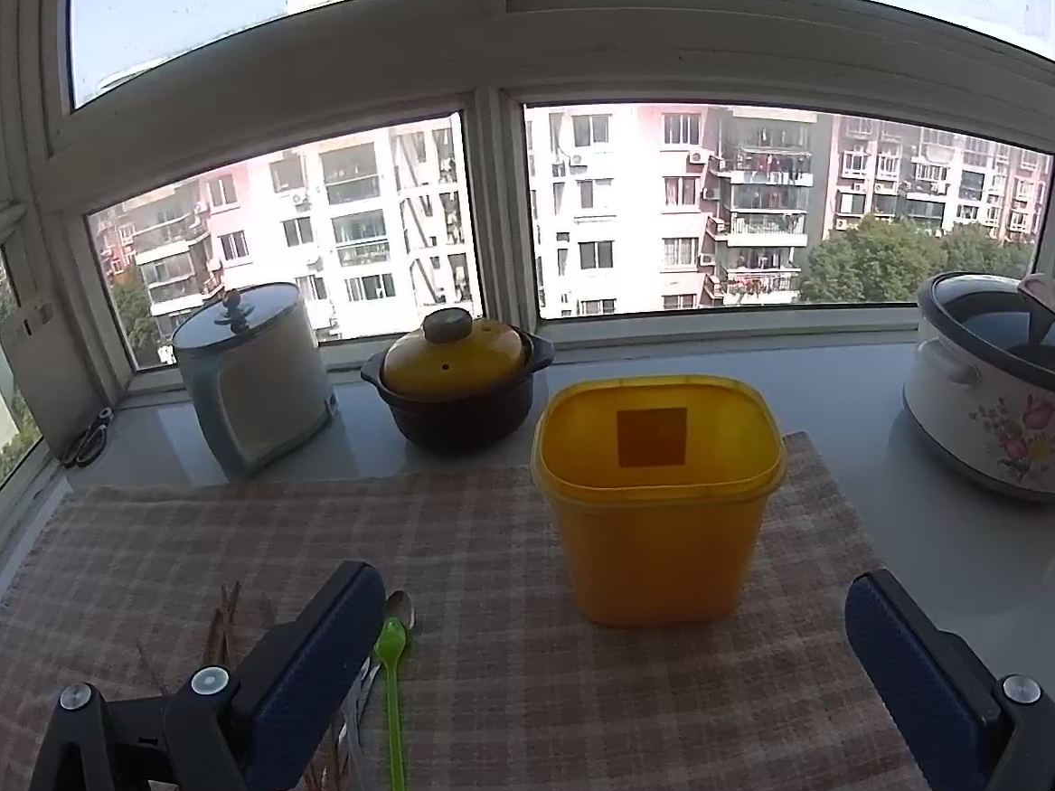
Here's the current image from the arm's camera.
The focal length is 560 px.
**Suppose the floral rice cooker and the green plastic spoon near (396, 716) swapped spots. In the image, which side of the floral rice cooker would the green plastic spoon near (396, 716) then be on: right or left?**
right

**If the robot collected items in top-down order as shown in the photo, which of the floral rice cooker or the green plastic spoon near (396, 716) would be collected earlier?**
the floral rice cooker

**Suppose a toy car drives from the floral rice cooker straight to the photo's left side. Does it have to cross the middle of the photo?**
yes

